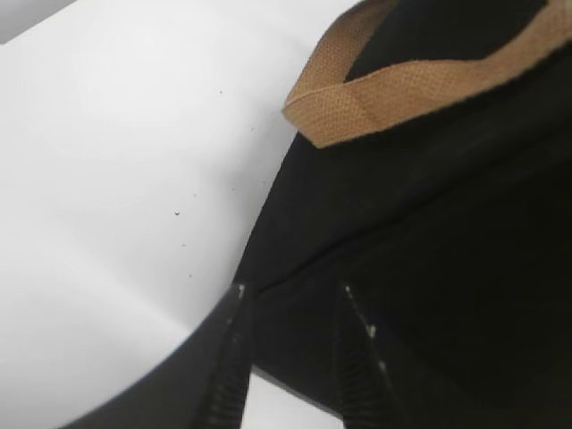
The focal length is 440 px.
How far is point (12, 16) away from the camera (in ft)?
0.895

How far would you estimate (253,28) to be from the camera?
338mm

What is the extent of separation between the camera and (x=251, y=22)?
340 mm

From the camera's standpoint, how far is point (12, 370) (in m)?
0.154

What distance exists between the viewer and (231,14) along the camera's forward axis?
33.5 centimetres
